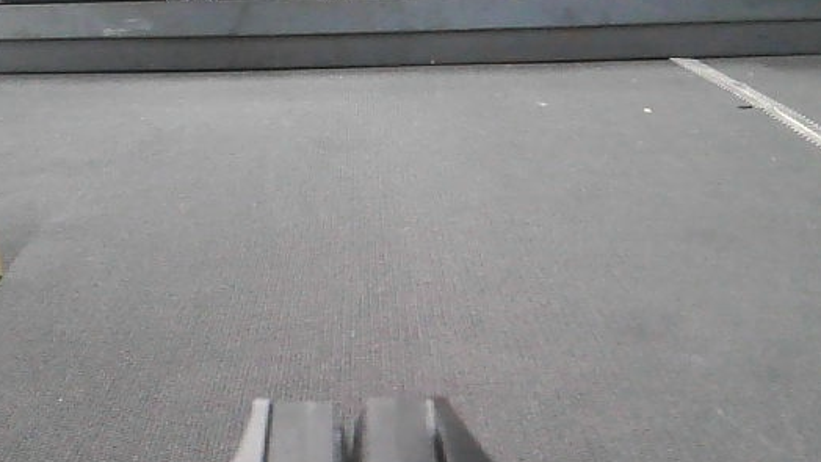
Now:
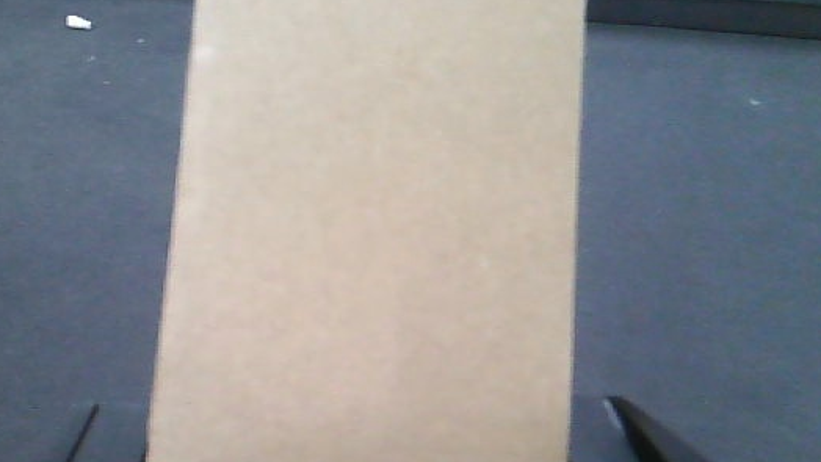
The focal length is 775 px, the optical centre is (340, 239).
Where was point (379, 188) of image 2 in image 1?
out of view
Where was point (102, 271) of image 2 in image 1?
out of view
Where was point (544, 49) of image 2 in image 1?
out of view
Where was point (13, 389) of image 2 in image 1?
out of view
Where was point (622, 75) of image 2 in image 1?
[410, 99]
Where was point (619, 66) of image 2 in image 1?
[406, 94]
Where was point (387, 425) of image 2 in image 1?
out of view
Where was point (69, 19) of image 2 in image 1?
out of view
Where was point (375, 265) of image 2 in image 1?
out of view
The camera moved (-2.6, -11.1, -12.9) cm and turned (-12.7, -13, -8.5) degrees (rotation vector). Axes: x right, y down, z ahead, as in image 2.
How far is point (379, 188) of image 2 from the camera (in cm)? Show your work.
Match in image 1: out of view, so can't triangulate
Depth ≈ 9.0 cm
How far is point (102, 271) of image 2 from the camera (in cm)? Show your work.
Match in image 1: out of view, so can't triangulate
Depth ≈ 61.6 cm
